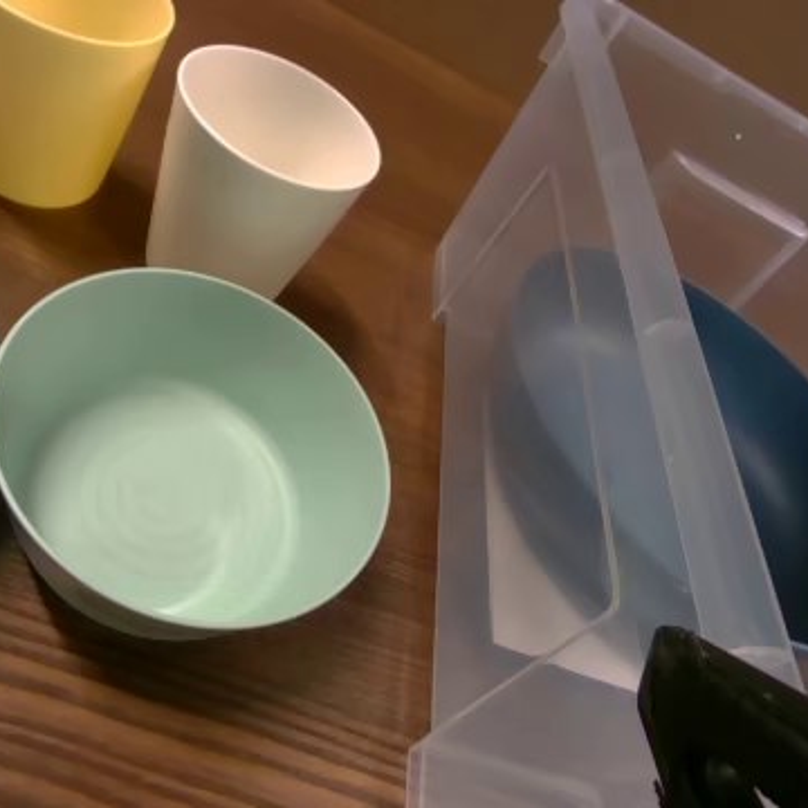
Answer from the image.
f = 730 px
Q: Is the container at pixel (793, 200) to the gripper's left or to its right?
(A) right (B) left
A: A
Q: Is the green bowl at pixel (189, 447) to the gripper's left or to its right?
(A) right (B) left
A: B
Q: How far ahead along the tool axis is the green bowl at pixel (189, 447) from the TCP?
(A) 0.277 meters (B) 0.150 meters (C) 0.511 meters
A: B
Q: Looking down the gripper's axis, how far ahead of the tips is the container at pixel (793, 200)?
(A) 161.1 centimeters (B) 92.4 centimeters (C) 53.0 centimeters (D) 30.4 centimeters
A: D
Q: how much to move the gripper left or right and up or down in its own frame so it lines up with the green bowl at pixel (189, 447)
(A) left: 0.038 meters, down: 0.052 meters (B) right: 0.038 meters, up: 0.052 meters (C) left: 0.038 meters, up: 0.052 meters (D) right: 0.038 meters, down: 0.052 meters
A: A
